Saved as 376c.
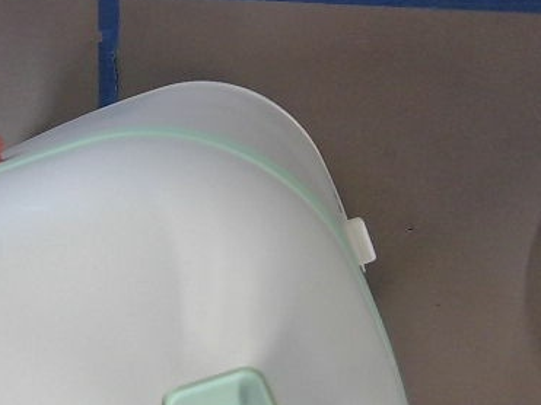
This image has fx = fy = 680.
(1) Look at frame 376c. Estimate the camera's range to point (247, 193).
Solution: 166 millimeters
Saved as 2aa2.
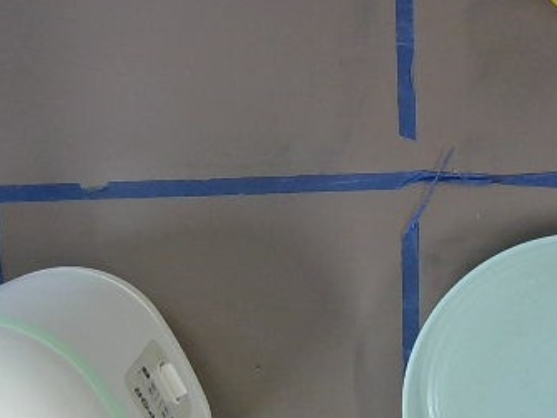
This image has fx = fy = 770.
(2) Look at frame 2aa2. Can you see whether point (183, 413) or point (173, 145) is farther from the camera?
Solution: point (173, 145)
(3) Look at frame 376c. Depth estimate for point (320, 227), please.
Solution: 176 millimeters
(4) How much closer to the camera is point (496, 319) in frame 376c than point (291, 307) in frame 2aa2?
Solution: 107 millimeters
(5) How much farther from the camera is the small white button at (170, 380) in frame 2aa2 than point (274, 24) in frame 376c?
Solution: 76 millimeters
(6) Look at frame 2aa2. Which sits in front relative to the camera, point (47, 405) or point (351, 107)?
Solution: point (47, 405)
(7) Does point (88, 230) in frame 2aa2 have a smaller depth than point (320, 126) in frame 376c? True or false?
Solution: false
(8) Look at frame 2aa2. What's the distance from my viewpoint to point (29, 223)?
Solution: 470 millimeters
